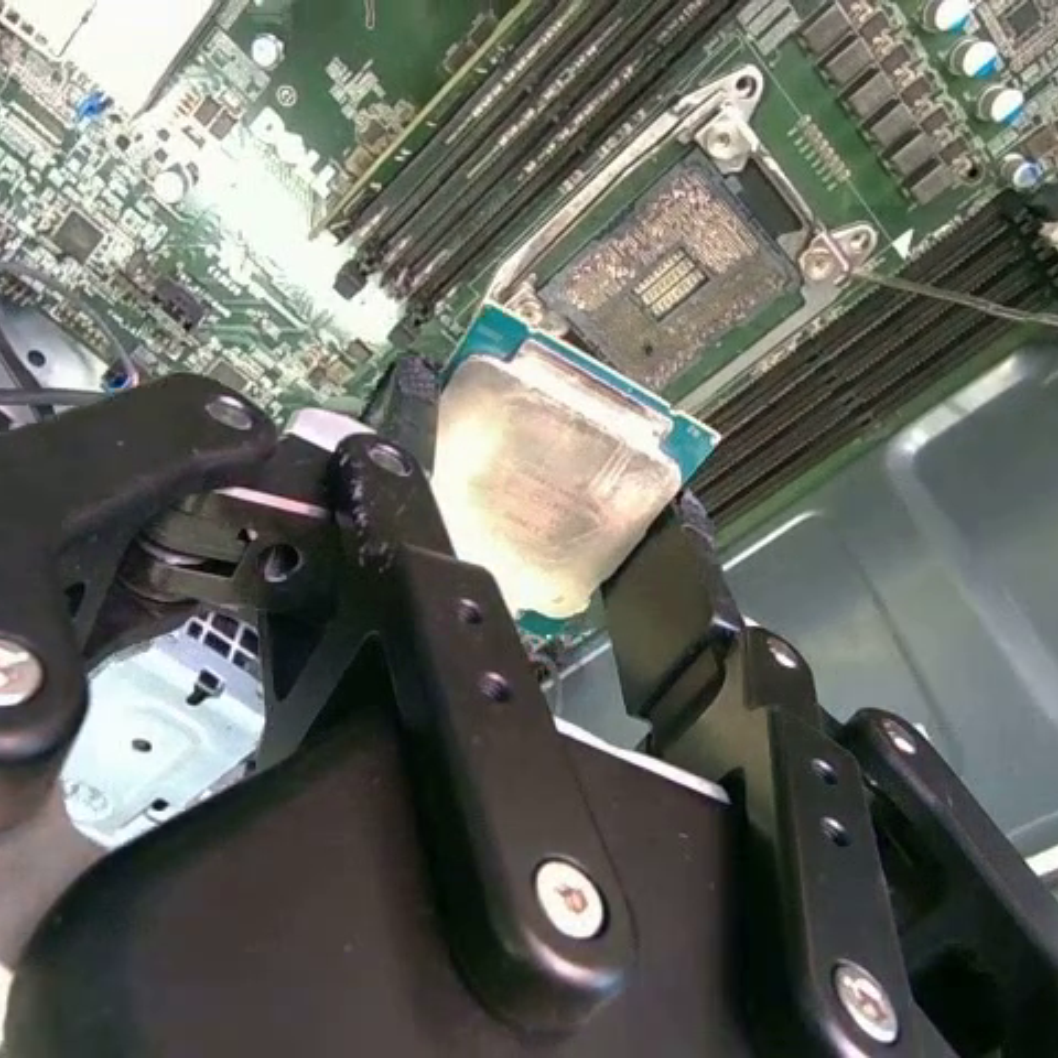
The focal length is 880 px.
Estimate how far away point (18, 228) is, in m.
0.252
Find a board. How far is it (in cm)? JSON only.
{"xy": [276, 199], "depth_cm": 24.6}
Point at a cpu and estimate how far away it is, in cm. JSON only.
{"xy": [541, 497], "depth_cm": 14.5}
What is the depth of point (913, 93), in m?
0.224
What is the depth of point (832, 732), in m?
0.114
